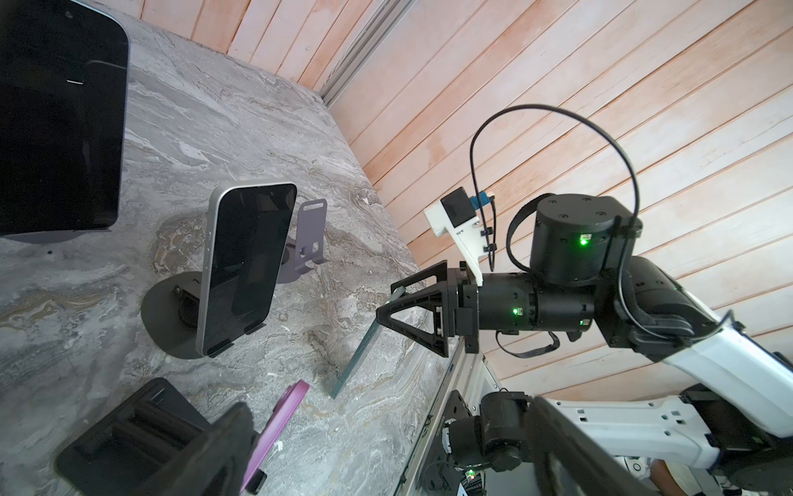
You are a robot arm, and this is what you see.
- the black phone stand near (147, 431) left/right of gripper: Left.
- vertical aim offset for the black phone stand near (147, 431), gripper frame: Down: 9.5 cm.
- the black phone stand near (147, 431) forward separation from the fingertips along the gripper's pointing direction: 5.3 cm.
